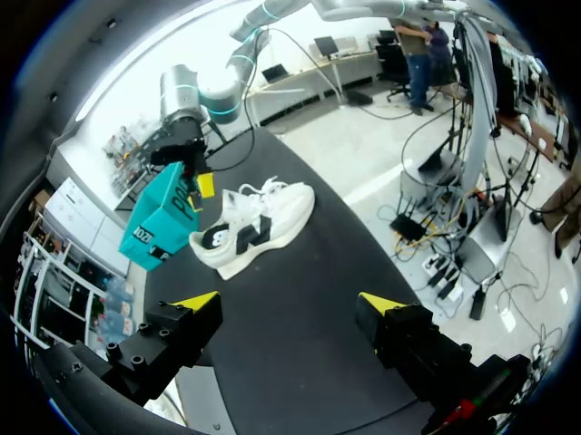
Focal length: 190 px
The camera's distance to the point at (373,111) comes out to 214.2 cm.
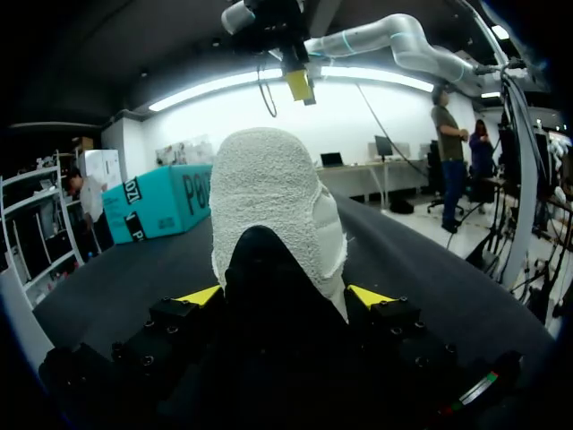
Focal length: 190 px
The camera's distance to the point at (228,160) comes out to 9.6 cm.
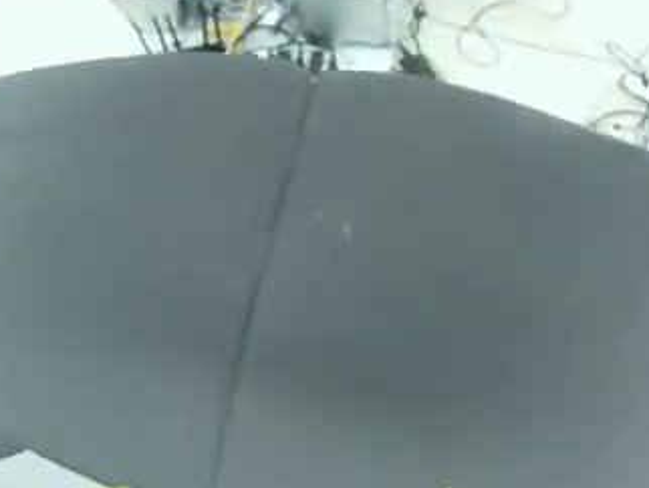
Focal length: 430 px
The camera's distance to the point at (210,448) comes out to 27.9 cm.
